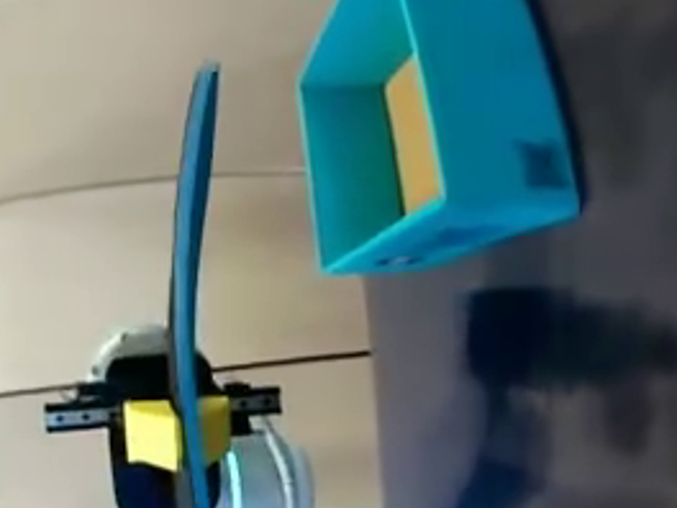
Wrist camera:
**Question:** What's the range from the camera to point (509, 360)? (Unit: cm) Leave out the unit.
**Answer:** 56.1

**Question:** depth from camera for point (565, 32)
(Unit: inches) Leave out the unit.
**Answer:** 17.1

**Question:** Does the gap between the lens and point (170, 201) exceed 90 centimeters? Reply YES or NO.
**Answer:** YES

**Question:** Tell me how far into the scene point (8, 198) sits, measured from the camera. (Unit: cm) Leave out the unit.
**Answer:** 172.0

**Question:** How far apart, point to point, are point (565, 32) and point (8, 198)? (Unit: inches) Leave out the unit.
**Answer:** 74.6

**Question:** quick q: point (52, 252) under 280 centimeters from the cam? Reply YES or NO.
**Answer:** YES

